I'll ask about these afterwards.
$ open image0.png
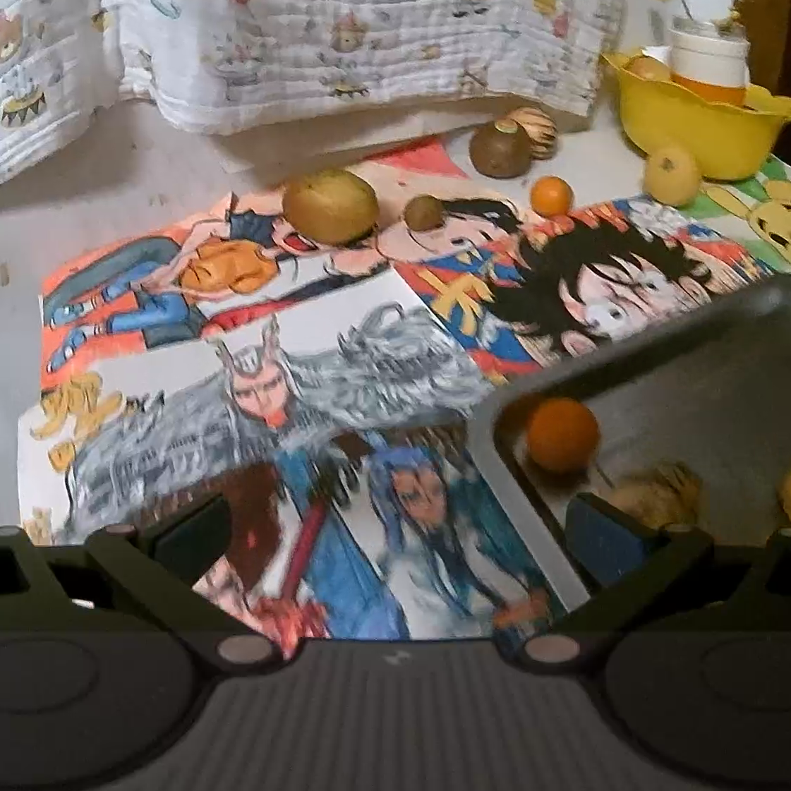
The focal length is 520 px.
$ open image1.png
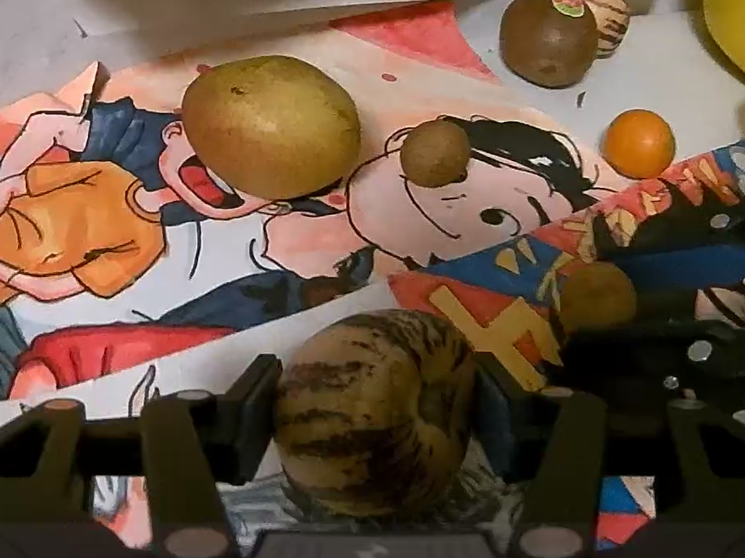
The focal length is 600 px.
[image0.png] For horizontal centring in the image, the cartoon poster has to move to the left.
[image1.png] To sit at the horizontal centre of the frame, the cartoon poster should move right.
